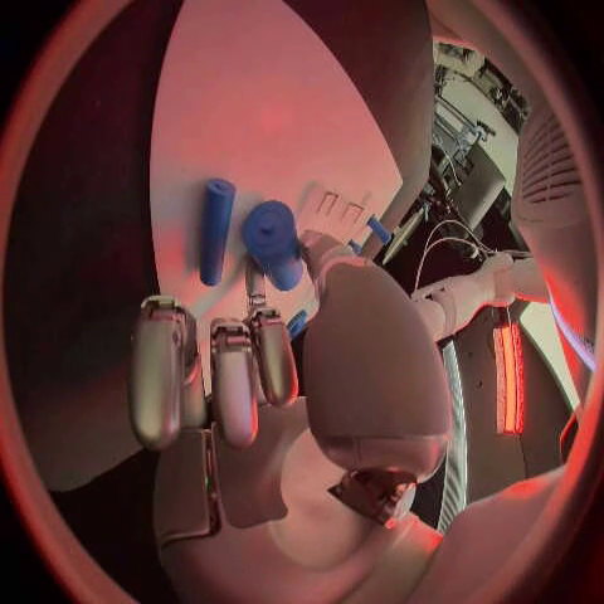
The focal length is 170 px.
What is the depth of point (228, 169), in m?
0.070
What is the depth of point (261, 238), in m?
0.104
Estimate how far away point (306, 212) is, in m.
0.133
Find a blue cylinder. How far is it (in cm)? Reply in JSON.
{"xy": [215, 232], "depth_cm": 7.3}
